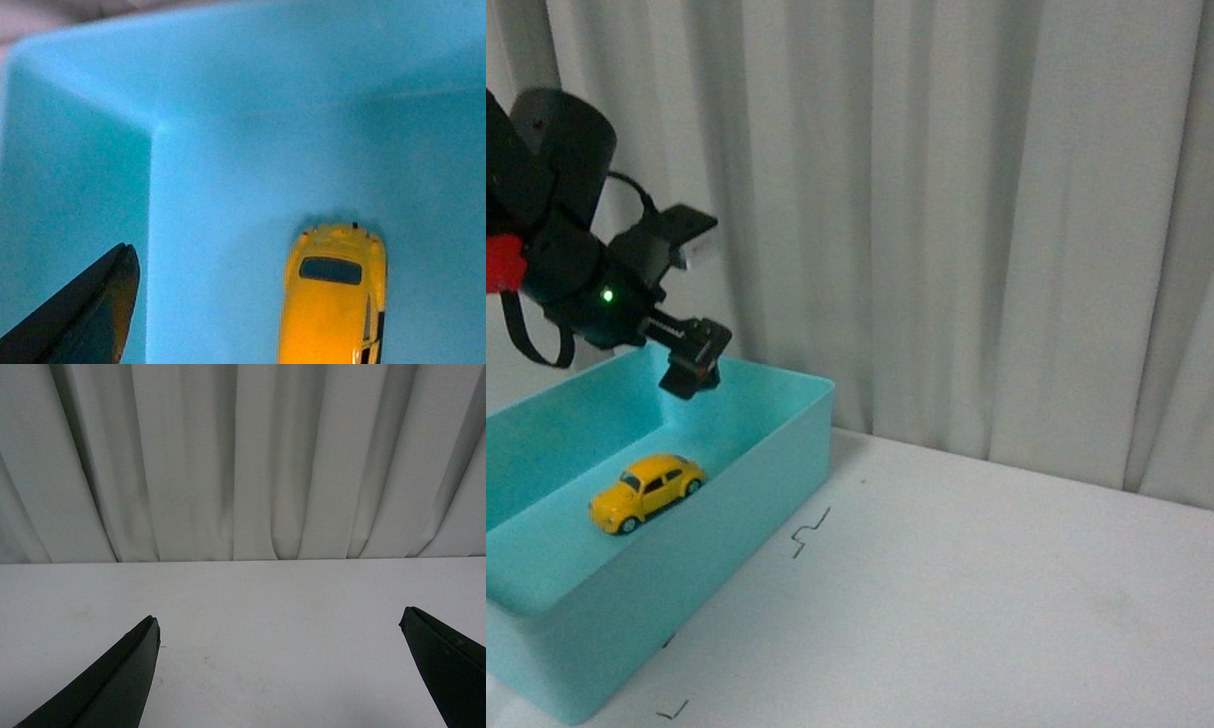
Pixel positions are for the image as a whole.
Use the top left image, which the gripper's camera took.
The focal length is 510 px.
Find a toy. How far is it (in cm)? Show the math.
Pixel: (328, 350)
Endpoints: (280, 328), (382, 337)
Size in pixels = √((382 − 280)² + (337 − 328)²) = 102 px
Physical size ≈ 4.4 cm
Depth = focal length × physical size / size in pixels = 510 × 4.4 / 102 = 22.0 cm
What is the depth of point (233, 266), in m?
0.264
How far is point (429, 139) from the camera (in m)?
0.254
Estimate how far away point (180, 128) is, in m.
0.289
